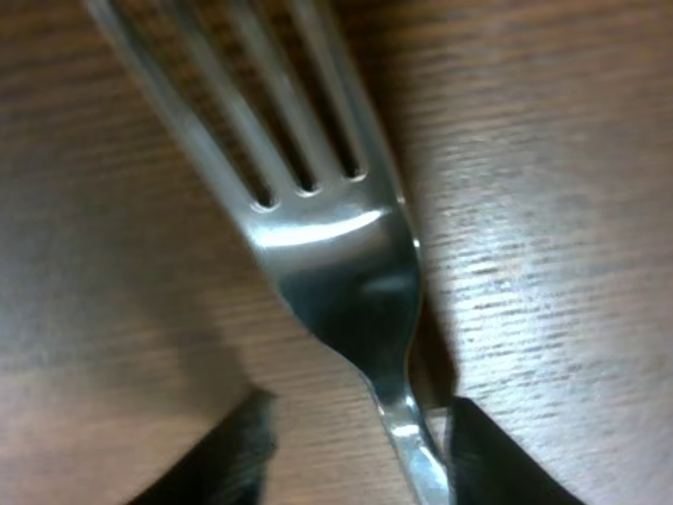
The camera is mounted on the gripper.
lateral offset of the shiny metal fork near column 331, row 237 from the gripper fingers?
Left by 3mm.

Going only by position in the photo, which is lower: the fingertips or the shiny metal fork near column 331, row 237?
The fingertips.

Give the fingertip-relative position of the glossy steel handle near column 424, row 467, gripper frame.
Right by 16mm, down by 16mm, forward by 1mm.

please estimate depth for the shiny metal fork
About 72mm.

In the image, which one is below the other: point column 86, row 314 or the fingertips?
The fingertips.

